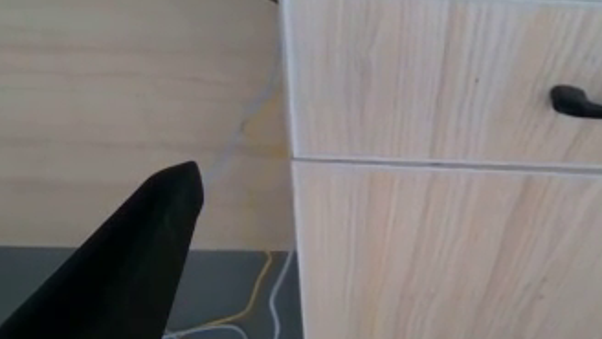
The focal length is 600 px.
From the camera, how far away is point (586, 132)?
15.05 inches

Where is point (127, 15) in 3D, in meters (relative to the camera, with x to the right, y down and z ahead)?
(-0.242, -0.219, 0.943)

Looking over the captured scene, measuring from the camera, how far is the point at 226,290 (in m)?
1.279

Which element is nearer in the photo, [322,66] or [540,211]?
[322,66]

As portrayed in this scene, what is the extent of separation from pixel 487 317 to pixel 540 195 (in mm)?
183

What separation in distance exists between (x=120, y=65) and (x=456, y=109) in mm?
742

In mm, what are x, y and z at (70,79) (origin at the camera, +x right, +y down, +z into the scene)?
(-355, -139, 1043)

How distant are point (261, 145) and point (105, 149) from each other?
276 mm

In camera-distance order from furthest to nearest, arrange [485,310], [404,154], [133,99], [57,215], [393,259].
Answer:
1. [57,215]
2. [133,99]
3. [485,310]
4. [393,259]
5. [404,154]

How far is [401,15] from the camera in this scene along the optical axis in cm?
33.2

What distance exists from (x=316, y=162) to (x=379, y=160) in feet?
0.139

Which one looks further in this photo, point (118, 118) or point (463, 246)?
point (118, 118)

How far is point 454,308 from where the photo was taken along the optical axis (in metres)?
0.557

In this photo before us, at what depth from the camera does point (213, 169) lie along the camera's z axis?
3.816 ft

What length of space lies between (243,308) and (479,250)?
0.834m

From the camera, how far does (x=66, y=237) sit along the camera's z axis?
4.434ft

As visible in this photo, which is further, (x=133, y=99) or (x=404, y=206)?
(x=133, y=99)

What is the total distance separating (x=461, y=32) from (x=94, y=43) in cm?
76.7

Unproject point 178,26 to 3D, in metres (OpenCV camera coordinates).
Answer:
(-0.172, -0.207, 0.947)

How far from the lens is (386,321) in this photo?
58.2cm

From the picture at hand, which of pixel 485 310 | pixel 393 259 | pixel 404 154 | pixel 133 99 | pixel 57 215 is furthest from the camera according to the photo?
pixel 57 215

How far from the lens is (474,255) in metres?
0.490

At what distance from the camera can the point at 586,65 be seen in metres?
0.345
